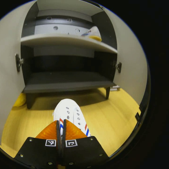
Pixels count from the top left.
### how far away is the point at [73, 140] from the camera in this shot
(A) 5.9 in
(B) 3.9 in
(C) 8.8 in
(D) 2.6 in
(D) 2.6 in

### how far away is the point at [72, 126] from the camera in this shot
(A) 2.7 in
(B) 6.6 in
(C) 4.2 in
(C) 4.2 in

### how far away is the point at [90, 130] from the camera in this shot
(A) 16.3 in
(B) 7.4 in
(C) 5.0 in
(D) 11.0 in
(D) 11.0 in

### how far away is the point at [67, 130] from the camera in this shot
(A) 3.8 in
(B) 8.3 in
(A) 3.8 in

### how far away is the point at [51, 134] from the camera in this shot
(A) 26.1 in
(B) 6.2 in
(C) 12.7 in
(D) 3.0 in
(D) 3.0 in

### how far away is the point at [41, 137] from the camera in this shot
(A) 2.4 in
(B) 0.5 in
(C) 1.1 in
(A) 2.4 in

